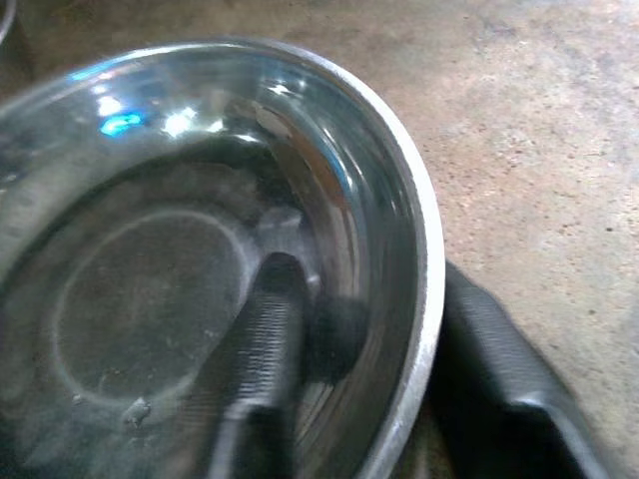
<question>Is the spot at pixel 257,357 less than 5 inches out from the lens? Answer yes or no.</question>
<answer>Yes</answer>
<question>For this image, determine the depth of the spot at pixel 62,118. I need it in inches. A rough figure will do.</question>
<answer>Roughly 5 inches</answer>
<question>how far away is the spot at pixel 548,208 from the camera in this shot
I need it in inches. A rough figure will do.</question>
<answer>Roughly 4 inches</answer>
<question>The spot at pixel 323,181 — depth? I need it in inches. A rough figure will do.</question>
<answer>Roughly 5 inches</answer>
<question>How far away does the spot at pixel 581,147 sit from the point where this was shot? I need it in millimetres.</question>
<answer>Roughly 119 millimetres</answer>
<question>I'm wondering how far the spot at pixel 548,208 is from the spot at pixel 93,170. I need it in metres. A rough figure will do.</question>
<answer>Roughly 0.15 metres</answer>
